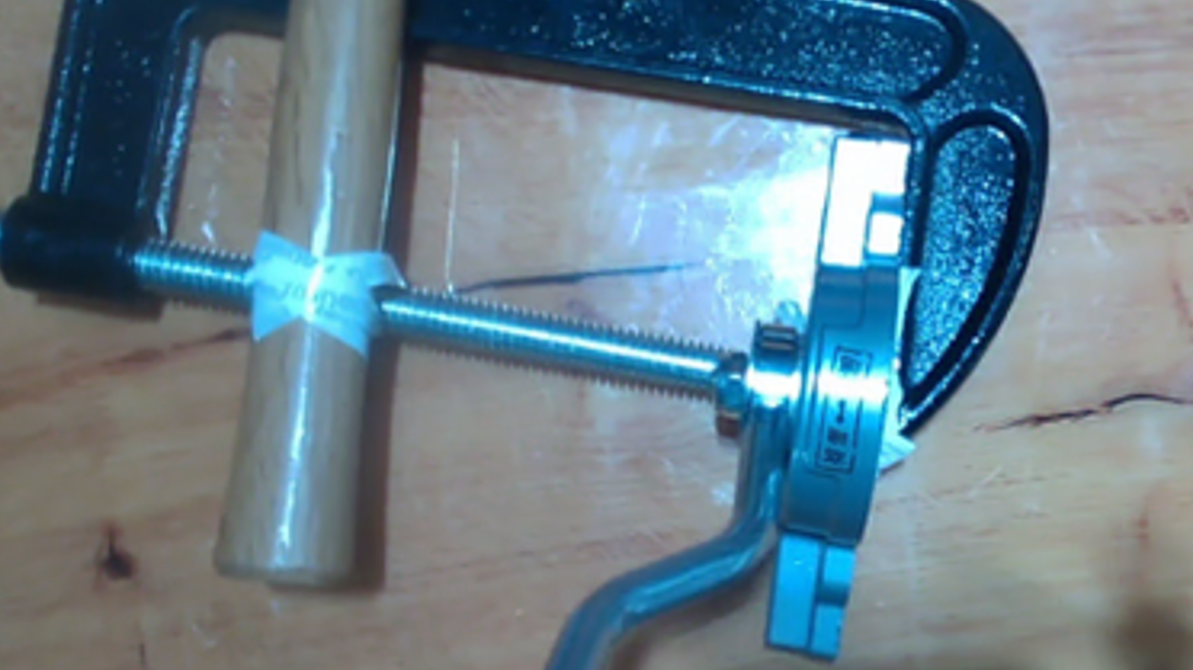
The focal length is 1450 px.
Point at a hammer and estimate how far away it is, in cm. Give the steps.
Pixel: (319, 267)
Edge pixels: (267, 193), (384, 209)
Apparent size = sqrt((384 - 267)**2 + (209 - 193)**2) = 118 px
Physical size ~ 3.1 cm
Distance from the camera = focal length * physical size / apparent size = 1450 * 3.1 / 118 = 38.1 cm
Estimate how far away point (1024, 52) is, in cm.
43.0
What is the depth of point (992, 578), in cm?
44.3
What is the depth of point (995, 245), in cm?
42.6
